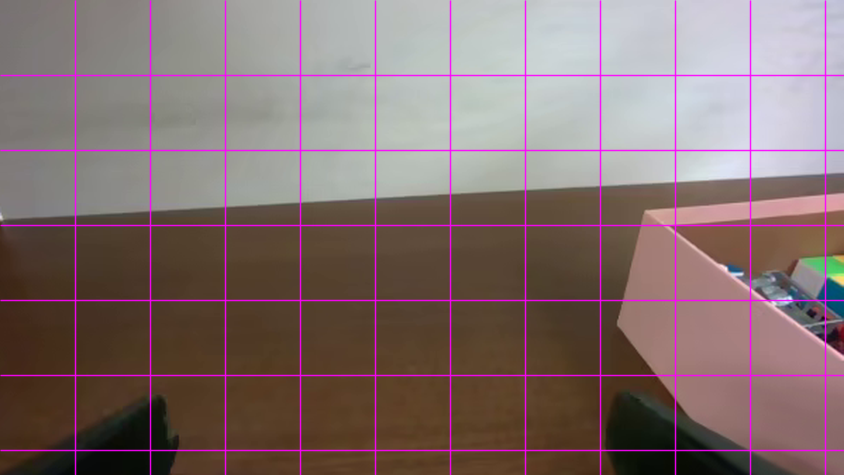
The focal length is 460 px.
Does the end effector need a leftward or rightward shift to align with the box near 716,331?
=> My answer: right.
